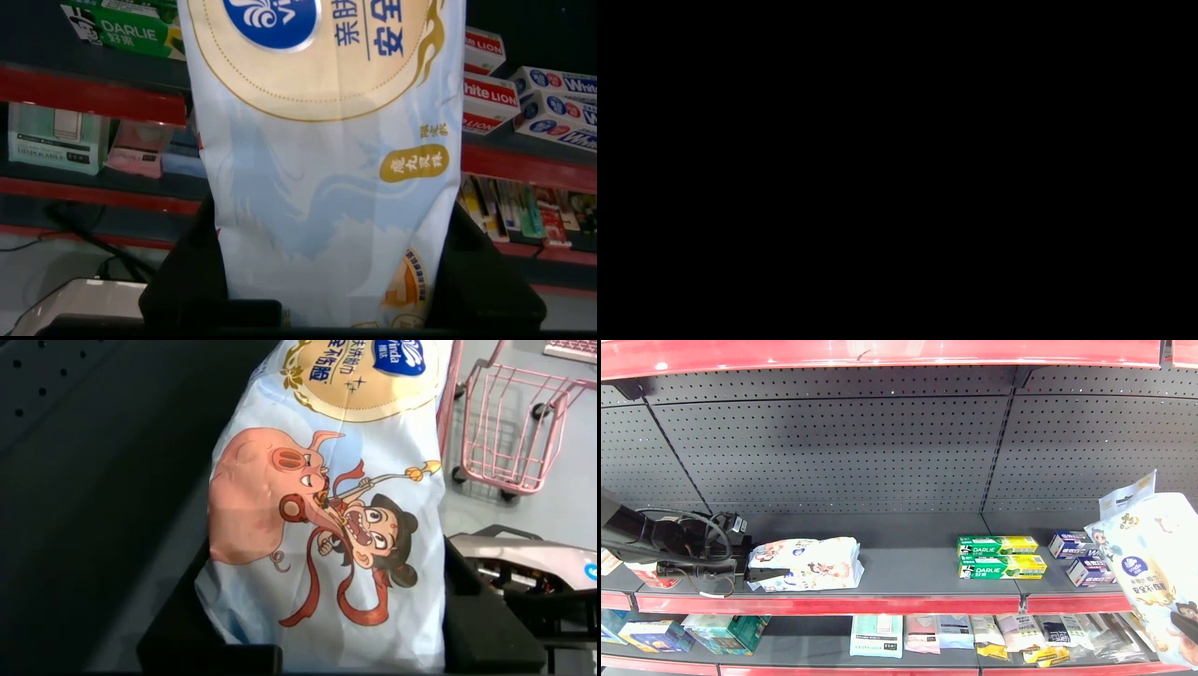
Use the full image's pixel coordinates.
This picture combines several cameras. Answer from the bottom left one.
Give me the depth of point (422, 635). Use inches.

2.9 in.

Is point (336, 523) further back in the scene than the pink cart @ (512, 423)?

No.

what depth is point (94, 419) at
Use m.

0.258 m.

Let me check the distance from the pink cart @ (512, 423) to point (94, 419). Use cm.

172.2 cm.

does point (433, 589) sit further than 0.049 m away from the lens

Yes.

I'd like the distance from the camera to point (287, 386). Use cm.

11.8 cm.

